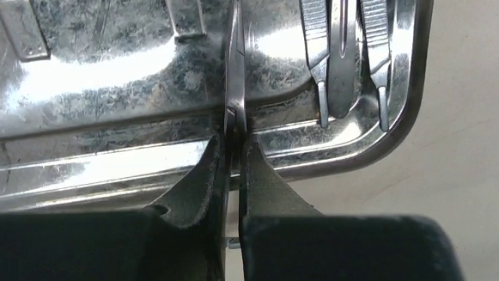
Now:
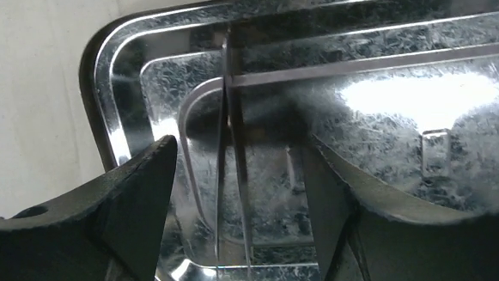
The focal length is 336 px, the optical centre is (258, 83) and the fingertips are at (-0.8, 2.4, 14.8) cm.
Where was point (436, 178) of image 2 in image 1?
[190, 36]
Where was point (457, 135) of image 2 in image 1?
out of view
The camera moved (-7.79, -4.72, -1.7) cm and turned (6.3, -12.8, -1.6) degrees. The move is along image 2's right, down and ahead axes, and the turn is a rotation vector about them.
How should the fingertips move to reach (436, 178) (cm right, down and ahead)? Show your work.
Same point in image 1: (190, 36)
Lens distortion: small
Corrected for the turn = (190, 36) rotated by (-6.3, 12.8, 1.6) degrees = (267, 73)
Disparity in x = 267 − 436 = -169 px
Pixels from centre = 267 − 258 = 9 px
Depth = (focal length × move right − pixels from centre × move ahead) / disparity = (336 × (-7.79) − 9 × (-1.7)) / (-169) = (-2617.44 − (-15.3)) / (-169) = -2602.14 / (-169) = 15.4 cm
Right of the camera = (x − centre x) × depth / focal length = (436 − 258) × 15.4 / 336 = 8.2 cm
Down from the camera = (y − centre y) × depth / focal length = (178 − 83) × 15.4 / 336 = 4.4 cm
From the fingertips = (right, down, depth) − fingertips = (8.2, 4.4, 15.4) − (-0.8, 2.4, 14.8) = (9.0, 2.0, 0.6) cm
Between the fingers? no
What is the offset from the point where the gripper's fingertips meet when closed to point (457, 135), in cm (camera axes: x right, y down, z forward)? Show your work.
Same point in image 1: out of view, so can't triangulate
Depth by eye ≈ 14.5 cm
Right of the camera = (x − centre x) × depth / focal length = (457 − 258) × 14.5 / 336 = 8.6 cm
Down from the camera = (y − centre y) × depth / focal length = (135 − 83) × 14.5 / 336 = 2.2 cm
From the fingertips = (right, down, depth) − fingertips = (8.6, 2.2, 14.5) − (-0.8, 2.4, 14.8) = (9.4, -0.2, -0.3) cm
Between the fingers? no
